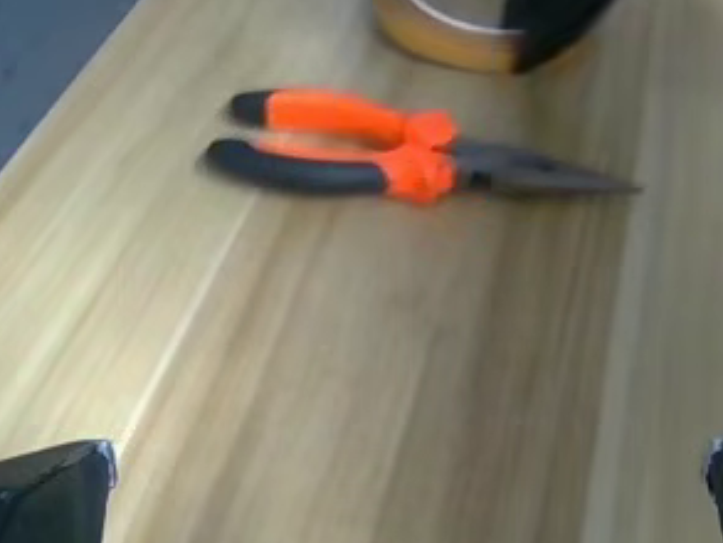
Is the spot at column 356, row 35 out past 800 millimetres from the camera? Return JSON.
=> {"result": false}
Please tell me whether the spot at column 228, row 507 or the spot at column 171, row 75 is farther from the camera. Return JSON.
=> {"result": "spot at column 171, row 75"}
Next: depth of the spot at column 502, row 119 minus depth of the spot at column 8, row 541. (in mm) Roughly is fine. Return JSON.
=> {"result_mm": 350}
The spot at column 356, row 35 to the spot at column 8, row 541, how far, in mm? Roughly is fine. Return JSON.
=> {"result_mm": 413}
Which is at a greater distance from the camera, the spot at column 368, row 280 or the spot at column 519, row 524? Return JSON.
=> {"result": "spot at column 368, row 280"}
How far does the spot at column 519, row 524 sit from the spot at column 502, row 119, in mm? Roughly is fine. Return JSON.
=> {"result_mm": 199}
